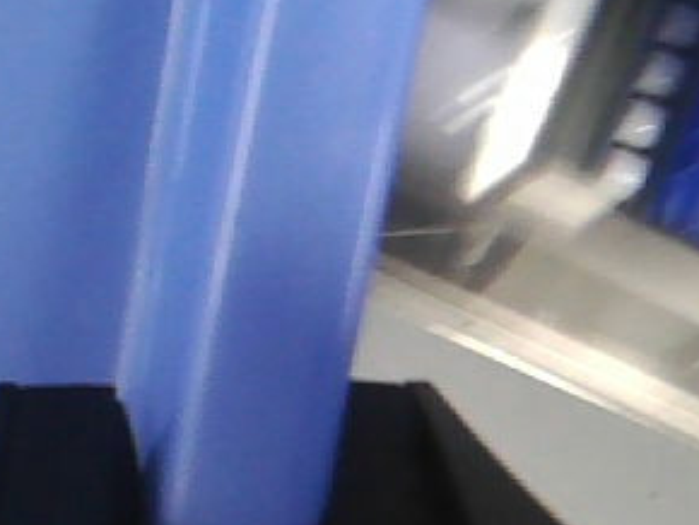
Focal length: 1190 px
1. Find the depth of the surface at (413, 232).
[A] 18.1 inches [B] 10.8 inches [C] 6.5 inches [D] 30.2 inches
B
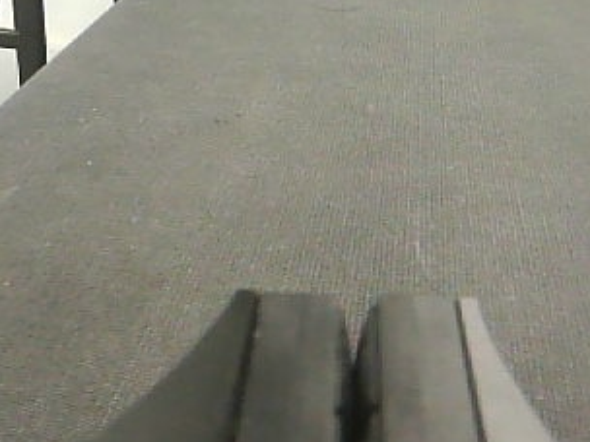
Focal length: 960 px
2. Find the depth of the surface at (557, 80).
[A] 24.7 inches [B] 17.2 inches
A
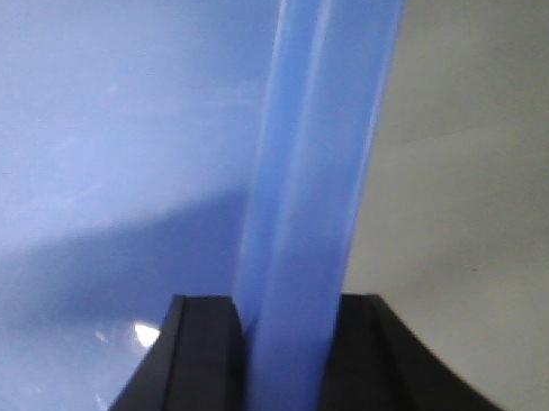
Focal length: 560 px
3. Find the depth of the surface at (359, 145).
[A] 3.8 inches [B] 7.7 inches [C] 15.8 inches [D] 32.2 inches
A
